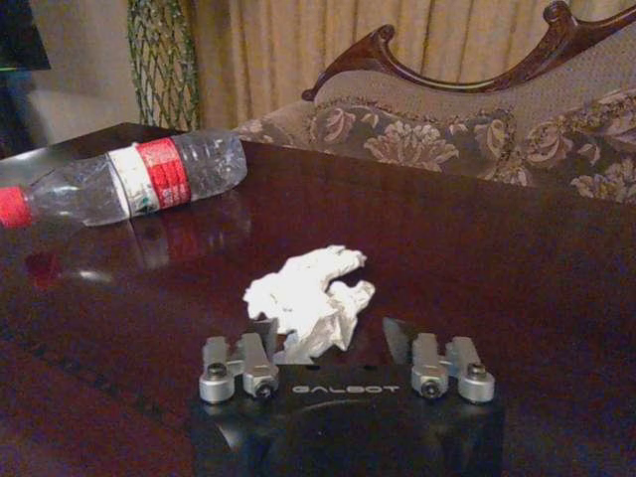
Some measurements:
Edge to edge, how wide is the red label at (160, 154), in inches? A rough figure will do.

1

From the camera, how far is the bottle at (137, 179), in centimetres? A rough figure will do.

33

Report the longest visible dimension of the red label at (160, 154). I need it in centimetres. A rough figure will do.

6

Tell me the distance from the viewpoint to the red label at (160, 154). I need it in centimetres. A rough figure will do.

34

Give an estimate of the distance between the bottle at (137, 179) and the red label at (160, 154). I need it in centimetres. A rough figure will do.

3

